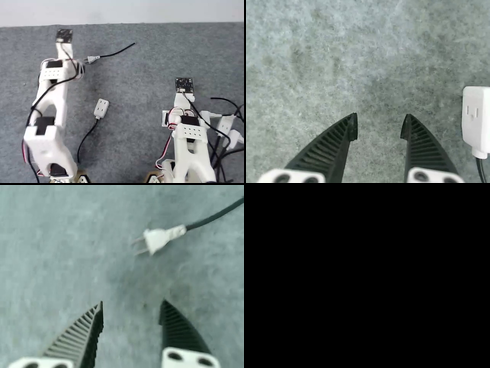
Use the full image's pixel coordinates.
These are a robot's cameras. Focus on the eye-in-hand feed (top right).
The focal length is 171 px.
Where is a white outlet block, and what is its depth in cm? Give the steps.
Position in the image: (476, 118)
Edge pixels: (475, 86), (475, 157)
Apparent span = 157 − 86 = 71 px
Actual span ≈ 5.7 cm
Depth = focal length × actual span ÷ apparent span = 171 × 5.7 ÷ 71 = 13.7 cm
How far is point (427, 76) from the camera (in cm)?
15.2
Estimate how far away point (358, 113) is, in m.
0.152
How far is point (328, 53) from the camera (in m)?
0.149
